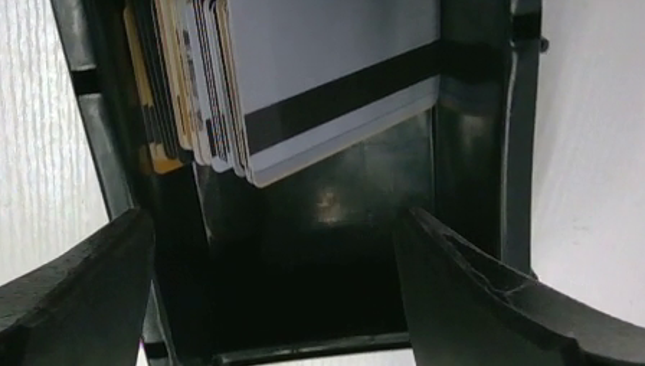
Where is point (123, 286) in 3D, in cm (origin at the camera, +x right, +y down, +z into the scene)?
(-3.8, 2.0, 11.8)

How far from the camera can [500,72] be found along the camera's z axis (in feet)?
0.561

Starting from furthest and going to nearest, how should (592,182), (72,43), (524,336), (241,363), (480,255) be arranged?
(592,182)
(241,363)
(72,43)
(480,255)
(524,336)

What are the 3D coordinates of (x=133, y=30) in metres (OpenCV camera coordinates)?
(-0.053, -0.042, 0.168)

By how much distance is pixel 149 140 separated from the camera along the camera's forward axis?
186 millimetres

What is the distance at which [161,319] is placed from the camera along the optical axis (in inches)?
7.72

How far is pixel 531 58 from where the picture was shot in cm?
16.5

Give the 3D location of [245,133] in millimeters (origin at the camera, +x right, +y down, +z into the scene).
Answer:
(-22, -14, 174)

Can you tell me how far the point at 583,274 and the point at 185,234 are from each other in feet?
0.603

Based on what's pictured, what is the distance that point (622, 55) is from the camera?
0.808ft

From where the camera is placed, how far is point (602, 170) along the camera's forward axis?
0.269 meters

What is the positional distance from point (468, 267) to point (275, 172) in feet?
0.299

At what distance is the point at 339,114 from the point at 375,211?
2.99 inches

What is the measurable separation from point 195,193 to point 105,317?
13.5 centimetres

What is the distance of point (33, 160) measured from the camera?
24.5cm

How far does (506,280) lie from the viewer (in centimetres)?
10.0

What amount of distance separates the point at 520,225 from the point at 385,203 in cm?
8.0

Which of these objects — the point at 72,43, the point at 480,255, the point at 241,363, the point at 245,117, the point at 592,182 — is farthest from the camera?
the point at 592,182

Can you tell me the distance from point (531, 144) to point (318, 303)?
0.408ft

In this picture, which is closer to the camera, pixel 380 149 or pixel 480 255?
pixel 480 255

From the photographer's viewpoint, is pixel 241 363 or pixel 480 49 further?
pixel 241 363

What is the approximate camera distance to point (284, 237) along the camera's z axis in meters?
0.266
